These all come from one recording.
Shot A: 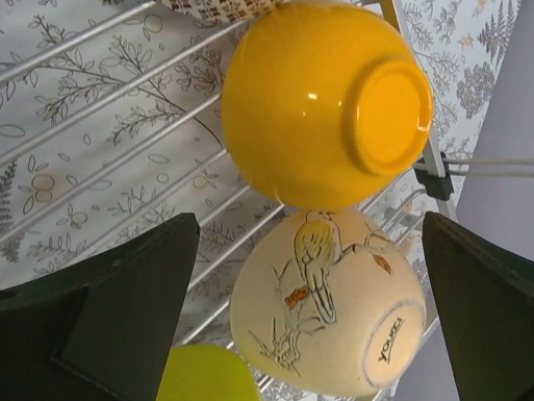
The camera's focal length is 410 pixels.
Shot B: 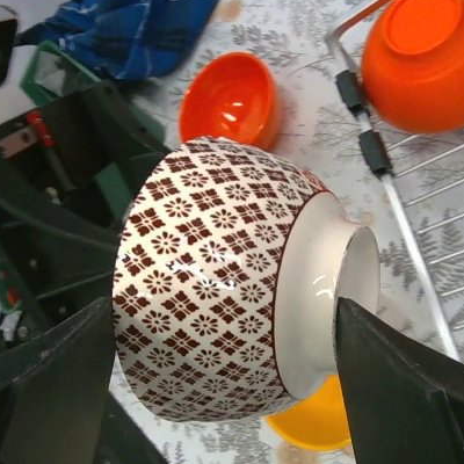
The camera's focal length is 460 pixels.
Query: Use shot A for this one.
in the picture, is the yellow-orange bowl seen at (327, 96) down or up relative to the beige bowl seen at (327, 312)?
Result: Up
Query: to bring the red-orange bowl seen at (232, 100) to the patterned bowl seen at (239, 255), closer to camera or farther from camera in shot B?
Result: Closer
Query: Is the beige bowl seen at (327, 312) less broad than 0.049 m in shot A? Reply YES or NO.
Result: NO
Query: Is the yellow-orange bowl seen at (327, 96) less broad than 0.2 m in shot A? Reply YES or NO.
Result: YES
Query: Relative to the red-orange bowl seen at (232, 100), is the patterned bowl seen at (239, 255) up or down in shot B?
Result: Down
